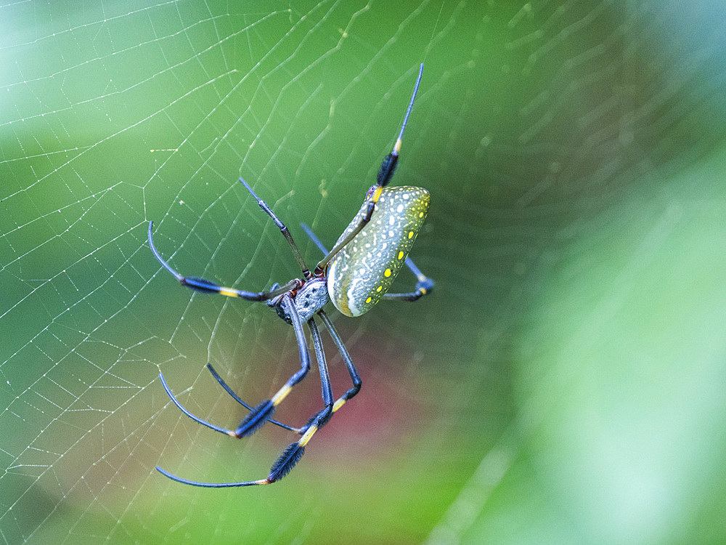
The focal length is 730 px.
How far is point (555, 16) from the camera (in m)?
0.182
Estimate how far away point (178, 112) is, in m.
0.124
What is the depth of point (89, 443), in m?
0.134
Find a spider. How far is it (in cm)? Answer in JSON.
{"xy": [323, 285], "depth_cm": 13.6}
